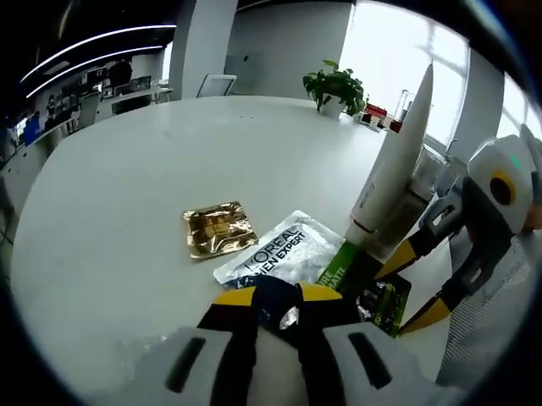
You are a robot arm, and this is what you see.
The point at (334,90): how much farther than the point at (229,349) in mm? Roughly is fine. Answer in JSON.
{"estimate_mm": 711}
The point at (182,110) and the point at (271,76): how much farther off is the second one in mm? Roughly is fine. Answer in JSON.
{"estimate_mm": 1835}
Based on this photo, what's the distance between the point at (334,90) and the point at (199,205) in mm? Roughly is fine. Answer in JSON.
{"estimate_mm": 907}
